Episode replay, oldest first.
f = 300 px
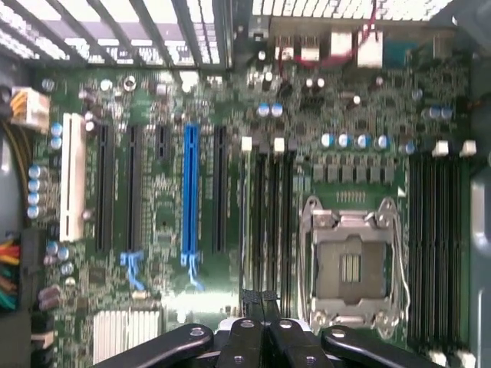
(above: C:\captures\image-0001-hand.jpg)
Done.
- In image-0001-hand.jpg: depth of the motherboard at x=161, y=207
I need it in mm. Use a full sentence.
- The camera sees the motherboard at x=161, y=207 at a depth of 217 mm.
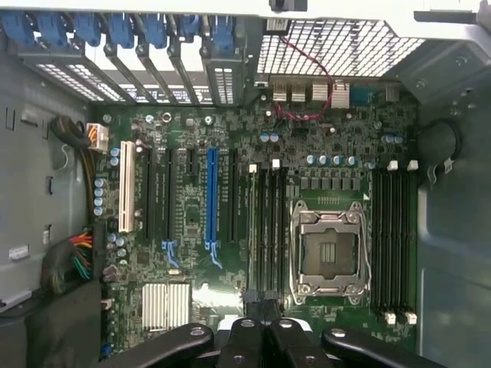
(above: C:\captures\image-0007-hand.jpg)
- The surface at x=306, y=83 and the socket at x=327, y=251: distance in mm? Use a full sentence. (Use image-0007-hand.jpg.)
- As the crow flies, the surface at x=306, y=83 to the socket at x=327, y=251 is 164 mm.
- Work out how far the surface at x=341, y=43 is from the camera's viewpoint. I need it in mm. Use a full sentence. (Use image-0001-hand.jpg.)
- In camera coordinates, the surface at x=341, y=43 has a depth of 194 mm.
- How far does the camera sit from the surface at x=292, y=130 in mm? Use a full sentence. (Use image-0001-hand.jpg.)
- Seen from the camera, the surface at x=292, y=130 lies at a depth of 221 mm.
